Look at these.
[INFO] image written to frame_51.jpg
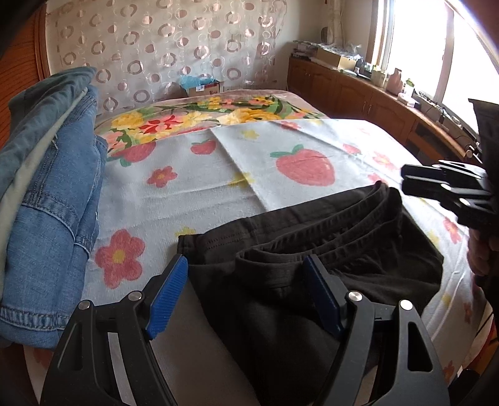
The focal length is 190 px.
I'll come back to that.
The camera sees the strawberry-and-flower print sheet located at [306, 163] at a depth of twenty-three centimetres.
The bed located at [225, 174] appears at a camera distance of twenty-one centimetres.
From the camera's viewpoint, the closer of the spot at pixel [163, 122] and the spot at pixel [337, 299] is the spot at pixel [337, 299].
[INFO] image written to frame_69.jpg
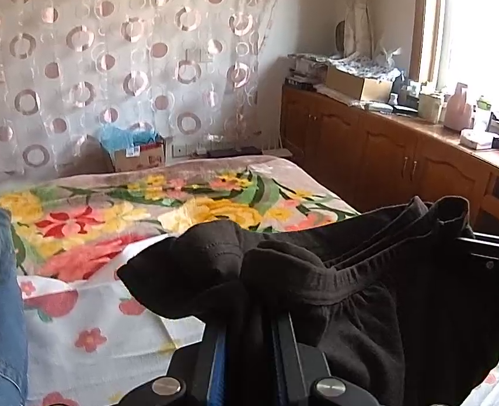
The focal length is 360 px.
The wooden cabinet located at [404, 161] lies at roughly one hundred sixty-two centimetres from the camera.
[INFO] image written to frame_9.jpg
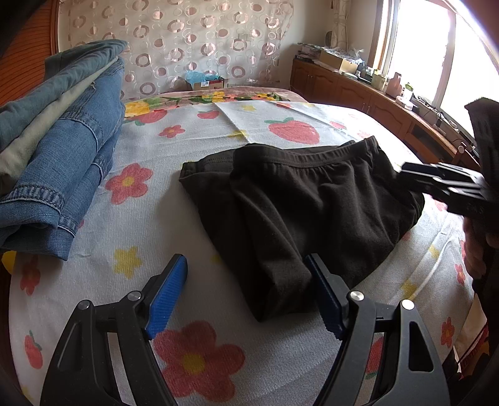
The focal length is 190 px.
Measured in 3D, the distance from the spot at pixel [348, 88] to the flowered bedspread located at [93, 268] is one hundred eighty-eight centimetres.
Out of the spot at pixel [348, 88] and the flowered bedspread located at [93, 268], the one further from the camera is the spot at pixel [348, 88].
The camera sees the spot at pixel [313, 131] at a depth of twenty-seven centimetres.
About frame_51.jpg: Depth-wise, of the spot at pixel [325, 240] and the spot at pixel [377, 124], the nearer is the spot at pixel [325, 240].
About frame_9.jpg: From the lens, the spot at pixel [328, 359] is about nine centimetres away.
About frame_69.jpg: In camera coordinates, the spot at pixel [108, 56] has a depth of one hundred eighty centimetres.
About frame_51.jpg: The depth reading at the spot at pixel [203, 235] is fifteen centimetres.
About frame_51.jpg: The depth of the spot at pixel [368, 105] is one hundred eleven centimetres.
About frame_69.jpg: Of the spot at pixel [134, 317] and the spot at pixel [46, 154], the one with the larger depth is the spot at pixel [46, 154].
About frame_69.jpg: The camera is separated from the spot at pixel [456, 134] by one hundred fifty-three centimetres.
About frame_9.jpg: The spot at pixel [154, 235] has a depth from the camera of fourteen centimetres.
